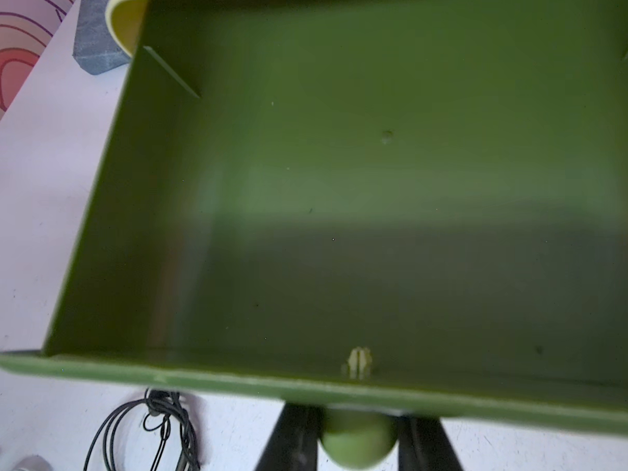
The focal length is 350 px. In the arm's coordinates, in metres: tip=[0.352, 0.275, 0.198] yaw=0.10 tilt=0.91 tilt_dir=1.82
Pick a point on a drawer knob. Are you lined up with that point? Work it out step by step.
Drawer knob: at (357, 436)
Where the gripper would land if lowered straight down: (367, 406)
Offset right in the image ≈ 0.000 m
Offset up in the image ≈ -0.005 m
Image right, in the arm's axes = (cos(yaw), sin(yaw)) = (cos(0.10), sin(0.10)) = (0.995, 0.100)
Image up, in the arm's axes = (-sin(yaw), cos(yaw)) = (-0.100, 0.995)
Move = offset right × image right + offset up × image up = 0.000 × (0.995, 0.100) + (-0.005) × (-0.100, 0.995) = (0.001, -0.005) m
Target = tip + move = (0.352, 0.275) + (0.001, -0.005) = (0.353, 0.270) m
Distance to move = √(0.001² + (-0.005)²) = 0.005 m
Lined up (within 0.02 m)? 0.005 < 0.02, so yes
